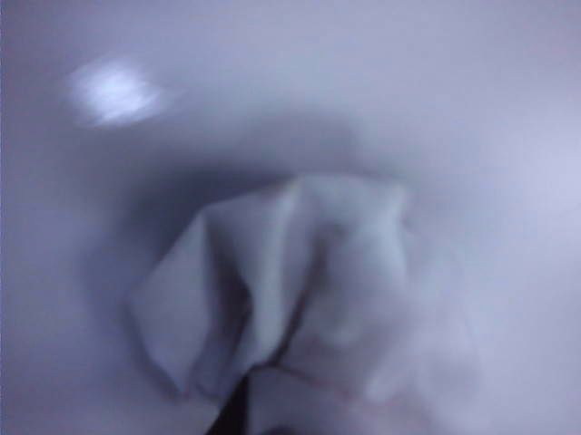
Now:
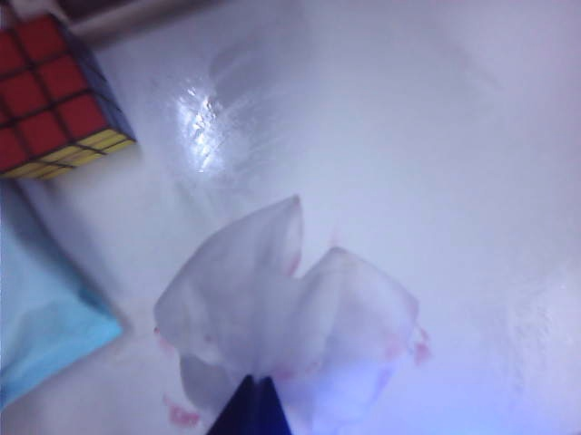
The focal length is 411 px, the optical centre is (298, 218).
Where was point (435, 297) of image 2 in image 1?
out of view
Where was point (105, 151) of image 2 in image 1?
out of view
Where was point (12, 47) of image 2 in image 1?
out of view
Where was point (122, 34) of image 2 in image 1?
out of view
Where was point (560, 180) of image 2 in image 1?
out of view
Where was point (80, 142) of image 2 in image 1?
out of view
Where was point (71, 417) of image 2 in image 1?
out of view
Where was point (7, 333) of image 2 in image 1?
out of view
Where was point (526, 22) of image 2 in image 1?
out of view
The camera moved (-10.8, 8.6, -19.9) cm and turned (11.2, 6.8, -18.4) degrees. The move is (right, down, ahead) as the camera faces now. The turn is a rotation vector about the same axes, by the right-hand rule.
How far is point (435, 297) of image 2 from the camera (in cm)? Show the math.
In image 1: out of view, so can't triangulate
Depth by eye ~ 29.2 cm
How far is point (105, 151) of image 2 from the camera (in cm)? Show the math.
In image 1: out of view, so can't triangulate
Depth by eye ~ 24.3 cm
